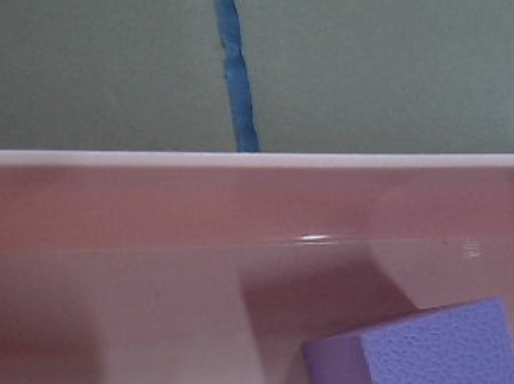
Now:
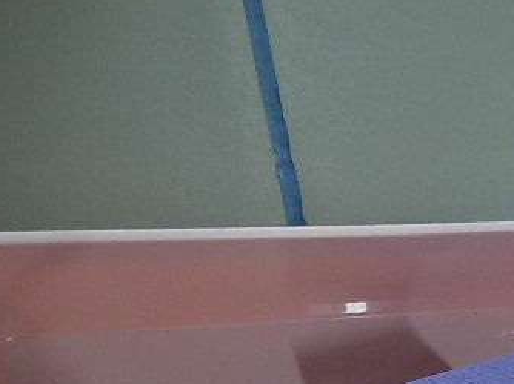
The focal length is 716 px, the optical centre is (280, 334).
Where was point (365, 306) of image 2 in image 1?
[322, 232]
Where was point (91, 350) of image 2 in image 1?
[0, 280]
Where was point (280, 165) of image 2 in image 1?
[229, 62]
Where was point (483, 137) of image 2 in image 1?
[463, 38]
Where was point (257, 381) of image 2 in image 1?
[195, 318]
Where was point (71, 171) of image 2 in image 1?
out of view
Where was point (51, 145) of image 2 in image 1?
out of view
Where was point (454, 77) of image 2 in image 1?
out of view
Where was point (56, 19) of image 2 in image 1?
out of view
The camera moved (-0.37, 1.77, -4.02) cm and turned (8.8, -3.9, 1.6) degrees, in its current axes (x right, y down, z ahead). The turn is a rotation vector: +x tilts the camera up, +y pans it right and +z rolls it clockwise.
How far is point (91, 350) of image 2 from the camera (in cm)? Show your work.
Match in image 1: (0, 280)
Lens distortion: small
Corrected for the turn = (0, 280) rotated by (-8.8, 3.9, -1.6) degrees = (55, 397)
Shift in y = 397 - 350 = 47 px
Pixels from centre = 397 - 334 = 63 px
Depth = (focal length * move down - pixels from centre * move ahead) / shift = (716 * 1.77 - 63 * (-4.02)) / 47 = (1267.32 - (-253.26)) / 47 = 1520.58 / 47 = 32.4 cm
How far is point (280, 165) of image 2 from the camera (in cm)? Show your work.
Match in image 1: (229, 62)
Lens distortion: small
Corrected for the turn = (229, 62) rotated by (-8.8, 3.9, -1.6) degrees = (273, 183)
Shift in y = 183 - 165 = 18 px
Pixels from centre = 183 - 334 = -151 px
Depth = (focal length * move down - pixels from centre * move ahead) / shift = (716 * 1.77 - (-151) * (-4.02)) / 18 = (1267.32 - 607.02) / 18 = 660.3 / 18 = 36.7 cm
